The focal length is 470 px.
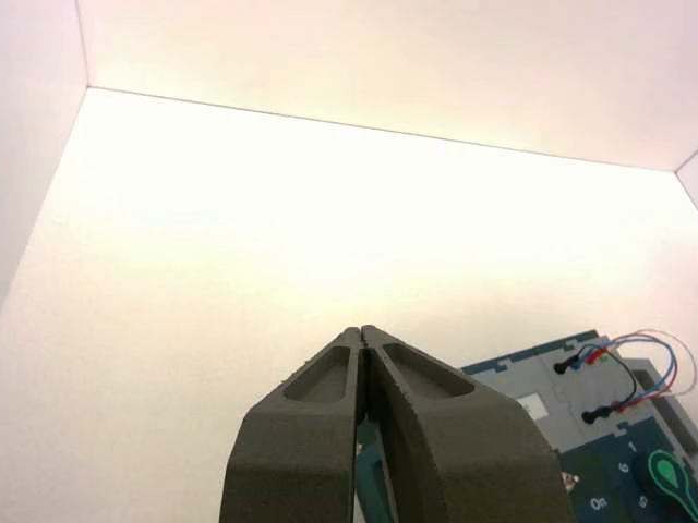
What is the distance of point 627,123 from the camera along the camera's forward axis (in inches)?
34.10

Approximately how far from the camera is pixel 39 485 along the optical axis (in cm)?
42.0

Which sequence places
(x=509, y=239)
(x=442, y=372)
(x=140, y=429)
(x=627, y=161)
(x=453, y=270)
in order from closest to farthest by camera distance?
(x=442, y=372) < (x=140, y=429) < (x=453, y=270) < (x=509, y=239) < (x=627, y=161)

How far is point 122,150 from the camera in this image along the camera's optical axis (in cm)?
66.2

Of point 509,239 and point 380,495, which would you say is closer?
point 380,495

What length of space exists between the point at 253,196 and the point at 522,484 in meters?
0.639

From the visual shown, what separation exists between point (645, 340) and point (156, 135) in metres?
0.768

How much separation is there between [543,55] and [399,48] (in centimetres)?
22.7

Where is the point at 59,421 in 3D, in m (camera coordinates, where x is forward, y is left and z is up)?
(0.453, 0.287, -0.159)

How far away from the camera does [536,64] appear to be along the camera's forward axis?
29.65 inches

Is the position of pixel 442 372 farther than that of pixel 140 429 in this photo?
No

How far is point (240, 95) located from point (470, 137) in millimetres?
411

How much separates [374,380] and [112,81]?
763mm

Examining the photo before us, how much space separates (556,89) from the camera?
794mm

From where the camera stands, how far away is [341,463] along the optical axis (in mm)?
70

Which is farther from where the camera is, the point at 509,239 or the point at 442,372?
the point at 509,239

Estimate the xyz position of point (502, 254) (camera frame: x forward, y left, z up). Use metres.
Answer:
(0.734, -0.234, 0.011)

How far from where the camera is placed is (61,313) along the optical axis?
20.17 inches

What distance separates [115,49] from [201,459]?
0.581 meters

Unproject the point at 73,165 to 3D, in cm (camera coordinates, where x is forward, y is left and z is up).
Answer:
(62.6, 37.5, 13.2)

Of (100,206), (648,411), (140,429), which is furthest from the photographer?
(100,206)

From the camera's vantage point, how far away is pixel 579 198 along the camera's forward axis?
86.0 cm

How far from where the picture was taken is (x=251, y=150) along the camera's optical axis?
722mm
